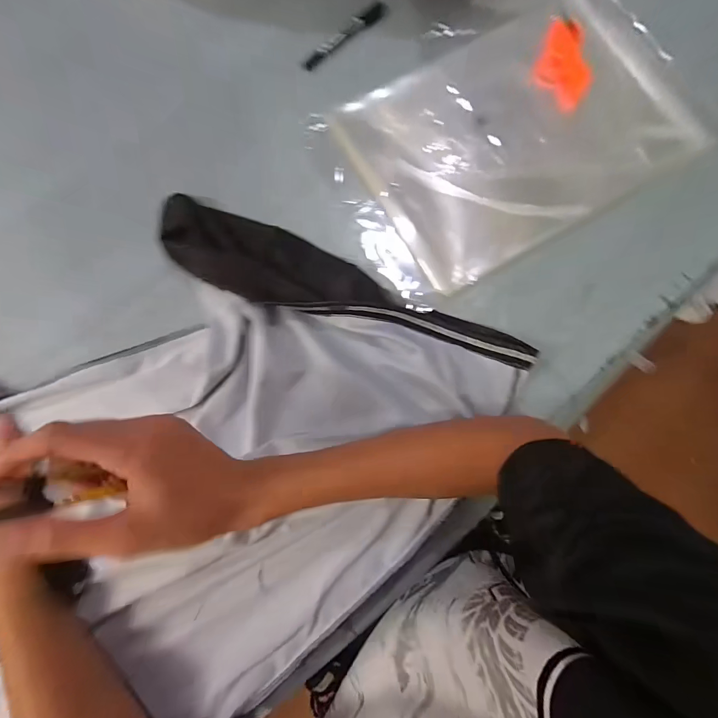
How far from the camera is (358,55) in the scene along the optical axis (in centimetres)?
43.8

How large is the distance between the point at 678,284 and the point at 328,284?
1.286 ft

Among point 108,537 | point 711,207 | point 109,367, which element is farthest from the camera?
point 711,207

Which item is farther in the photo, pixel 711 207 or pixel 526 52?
pixel 711 207

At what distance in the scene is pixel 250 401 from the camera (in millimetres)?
342

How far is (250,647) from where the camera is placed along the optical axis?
1.032 ft

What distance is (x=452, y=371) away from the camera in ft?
1.13

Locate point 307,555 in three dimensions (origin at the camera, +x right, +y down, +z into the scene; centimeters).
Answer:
(-4.9, 18.7, 32.7)

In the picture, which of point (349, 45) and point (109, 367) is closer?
point (109, 367)

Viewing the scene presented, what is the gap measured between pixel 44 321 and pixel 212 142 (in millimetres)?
299

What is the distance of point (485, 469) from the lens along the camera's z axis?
256 mm

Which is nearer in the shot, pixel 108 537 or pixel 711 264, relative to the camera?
pixel 108 537

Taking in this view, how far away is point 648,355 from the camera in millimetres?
1216

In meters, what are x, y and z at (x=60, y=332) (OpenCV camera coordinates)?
(-0.345, -0.030, 0.412)

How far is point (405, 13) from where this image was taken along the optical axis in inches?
17.18

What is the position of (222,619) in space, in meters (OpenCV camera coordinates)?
(-0.127, 0.244, 0.325)

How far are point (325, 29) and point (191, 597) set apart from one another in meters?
0.70

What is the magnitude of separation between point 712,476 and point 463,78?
133.5cm

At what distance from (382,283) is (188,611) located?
372 millimetres

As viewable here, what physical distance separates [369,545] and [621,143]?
21.44 inches

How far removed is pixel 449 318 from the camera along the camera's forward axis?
36.0cm

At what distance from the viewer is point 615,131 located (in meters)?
0.41

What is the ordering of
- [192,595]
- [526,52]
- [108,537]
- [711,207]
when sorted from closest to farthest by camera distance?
[108,537], [192,595], [526,52], [711,207]
